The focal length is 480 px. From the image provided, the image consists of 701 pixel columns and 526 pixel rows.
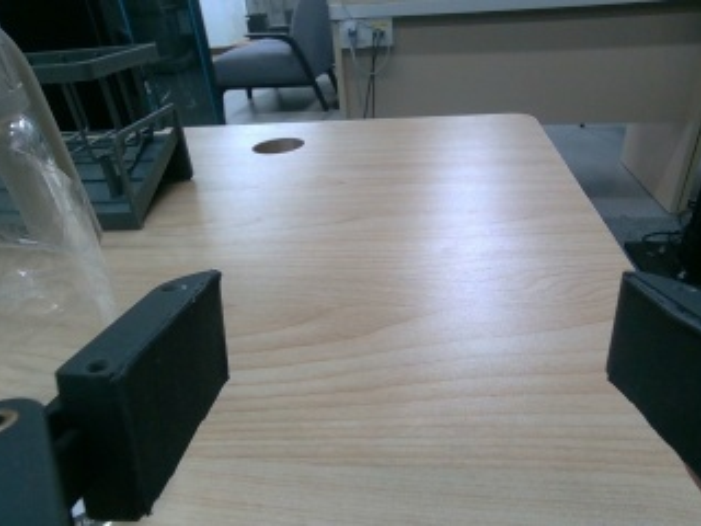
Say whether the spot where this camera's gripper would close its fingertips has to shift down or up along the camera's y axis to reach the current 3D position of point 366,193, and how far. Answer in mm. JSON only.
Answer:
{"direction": "up", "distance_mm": 56}

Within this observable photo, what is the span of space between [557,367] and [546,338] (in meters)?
0.02

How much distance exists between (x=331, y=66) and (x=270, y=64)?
0.56 m

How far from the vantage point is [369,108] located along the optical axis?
1.58m

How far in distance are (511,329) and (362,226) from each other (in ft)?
0.41

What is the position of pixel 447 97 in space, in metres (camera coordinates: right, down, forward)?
(0.318, -0.537, 1.529)

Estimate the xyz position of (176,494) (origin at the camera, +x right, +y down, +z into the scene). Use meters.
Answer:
(-0.054, 0.072, 0.151)

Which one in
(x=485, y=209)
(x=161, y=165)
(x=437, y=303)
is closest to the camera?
(x=437, y=303)

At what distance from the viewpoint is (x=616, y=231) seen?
1528 millimetres

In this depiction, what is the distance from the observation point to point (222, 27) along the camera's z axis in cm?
335.2

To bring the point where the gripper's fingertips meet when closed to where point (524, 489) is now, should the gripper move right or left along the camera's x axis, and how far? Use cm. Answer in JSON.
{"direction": "right", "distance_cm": 3.6}

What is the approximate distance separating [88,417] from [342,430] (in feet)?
0.37

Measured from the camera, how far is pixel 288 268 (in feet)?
0.86

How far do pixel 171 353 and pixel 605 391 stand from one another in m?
0.15

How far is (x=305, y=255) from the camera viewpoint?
0.895 feet

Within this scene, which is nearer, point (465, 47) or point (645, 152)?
point (465, 47)

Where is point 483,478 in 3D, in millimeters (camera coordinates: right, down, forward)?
(40, 66, 142)

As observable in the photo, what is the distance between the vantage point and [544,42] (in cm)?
141.6

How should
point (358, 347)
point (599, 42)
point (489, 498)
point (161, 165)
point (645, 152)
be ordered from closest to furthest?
point (489, 498) < point (358, 347) < point (161, 165) < point (599, 42) < point (645, 152)

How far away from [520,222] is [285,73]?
317.1 centimetres

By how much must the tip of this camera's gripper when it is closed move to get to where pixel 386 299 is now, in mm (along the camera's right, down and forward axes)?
(2, 11, 117)

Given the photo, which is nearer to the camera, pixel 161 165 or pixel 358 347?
pixel 358 347

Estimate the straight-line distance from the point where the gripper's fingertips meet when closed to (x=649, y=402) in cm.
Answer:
5.2

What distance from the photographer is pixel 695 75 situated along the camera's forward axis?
141.3 centimetres

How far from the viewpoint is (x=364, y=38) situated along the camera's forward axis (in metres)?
1.48

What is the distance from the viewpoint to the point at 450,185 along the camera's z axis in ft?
1.12
